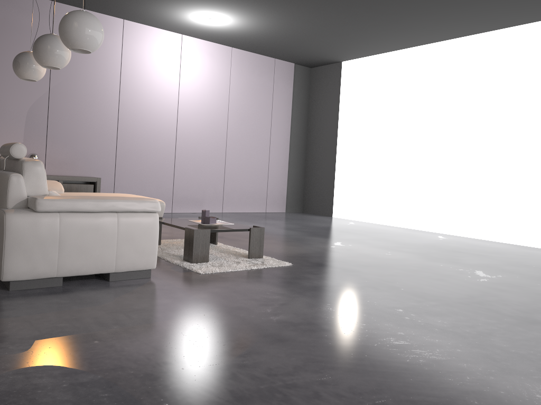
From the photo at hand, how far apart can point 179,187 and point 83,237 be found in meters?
5.09

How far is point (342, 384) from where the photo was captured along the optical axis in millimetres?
1705

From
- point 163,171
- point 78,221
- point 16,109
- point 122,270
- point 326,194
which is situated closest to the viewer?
point 78,221

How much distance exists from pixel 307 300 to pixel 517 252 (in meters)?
3.86

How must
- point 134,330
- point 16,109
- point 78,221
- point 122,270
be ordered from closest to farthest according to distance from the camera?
point 134,330
point 78,221
point 122,270
point 16,109

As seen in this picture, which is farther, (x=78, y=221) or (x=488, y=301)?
(x=488, y=301)

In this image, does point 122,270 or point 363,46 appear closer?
point 122,270

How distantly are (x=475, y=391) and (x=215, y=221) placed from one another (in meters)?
2.72

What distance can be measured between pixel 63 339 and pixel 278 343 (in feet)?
3.01

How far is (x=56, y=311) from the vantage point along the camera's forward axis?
7.69ft

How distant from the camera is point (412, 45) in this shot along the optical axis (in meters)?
7.63

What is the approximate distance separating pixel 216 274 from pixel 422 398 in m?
2.00

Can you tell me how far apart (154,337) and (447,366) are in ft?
4.12

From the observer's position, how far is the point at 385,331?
2.34 meters

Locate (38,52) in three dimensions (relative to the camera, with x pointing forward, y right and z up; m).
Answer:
(3.93, -1.94, 1.07)

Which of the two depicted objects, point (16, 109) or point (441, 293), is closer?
point (441, 293)

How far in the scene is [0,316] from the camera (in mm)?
2215

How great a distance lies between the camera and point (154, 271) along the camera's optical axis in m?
3.38

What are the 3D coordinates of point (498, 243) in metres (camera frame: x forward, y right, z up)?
(6.30, 3.08, -0.87)

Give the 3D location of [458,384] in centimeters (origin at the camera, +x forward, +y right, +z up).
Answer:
(177, 71, -78)

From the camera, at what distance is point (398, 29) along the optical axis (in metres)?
6.91

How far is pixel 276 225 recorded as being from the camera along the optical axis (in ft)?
22.7

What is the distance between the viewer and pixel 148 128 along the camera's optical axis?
296 inches
